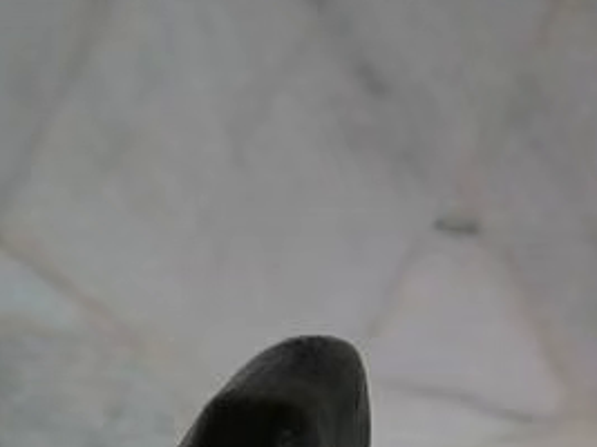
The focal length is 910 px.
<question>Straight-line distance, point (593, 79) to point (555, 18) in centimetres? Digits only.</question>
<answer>5.2</answer>
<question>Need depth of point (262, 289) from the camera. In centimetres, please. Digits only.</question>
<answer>70.7</answer>
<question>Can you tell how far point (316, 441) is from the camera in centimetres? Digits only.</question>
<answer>7.3</answer>
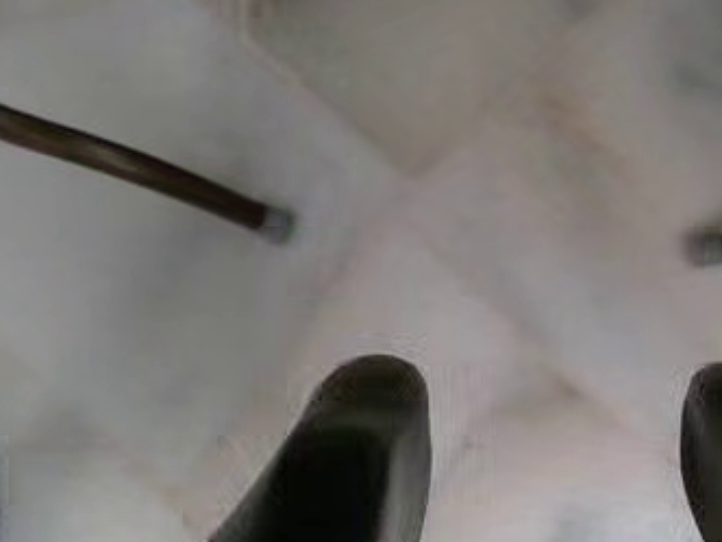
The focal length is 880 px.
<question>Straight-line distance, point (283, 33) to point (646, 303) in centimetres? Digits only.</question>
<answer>35.2</answer>
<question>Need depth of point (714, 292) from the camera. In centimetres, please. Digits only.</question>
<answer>64.9</answer>
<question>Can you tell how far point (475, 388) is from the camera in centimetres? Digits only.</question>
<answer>64.7</answer>
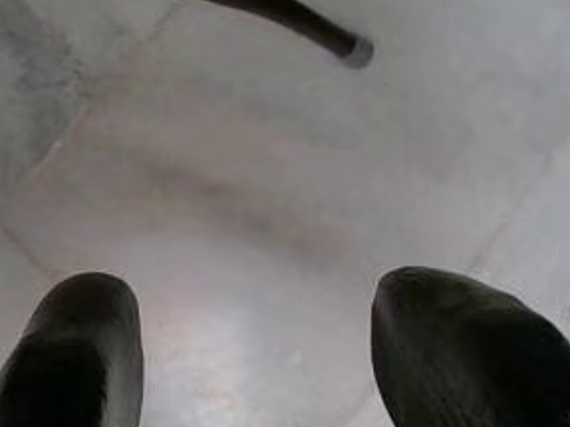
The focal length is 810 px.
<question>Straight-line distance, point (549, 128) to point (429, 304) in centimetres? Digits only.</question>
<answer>69.1</answer>
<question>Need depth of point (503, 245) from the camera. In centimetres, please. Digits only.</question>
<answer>71.5</answer>
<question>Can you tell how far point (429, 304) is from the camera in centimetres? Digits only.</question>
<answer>8.8</answer>
